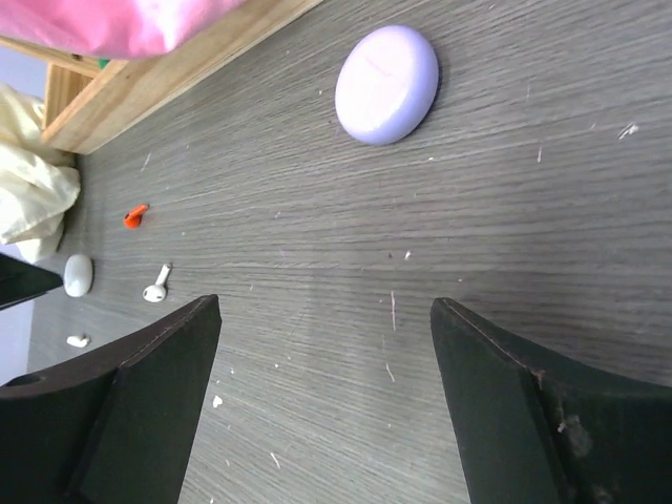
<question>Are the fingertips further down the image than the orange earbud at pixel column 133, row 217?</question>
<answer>Yes.</answer>
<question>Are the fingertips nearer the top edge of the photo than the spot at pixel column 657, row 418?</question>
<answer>Yes.</answer>
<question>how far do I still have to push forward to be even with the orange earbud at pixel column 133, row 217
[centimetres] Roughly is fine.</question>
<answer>The orange earbud at pixel column 133, row 217 is 19 cm ahead.</answer>
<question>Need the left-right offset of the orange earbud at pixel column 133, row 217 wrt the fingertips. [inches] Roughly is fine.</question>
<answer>About 7 in to the left, I think.</answer>
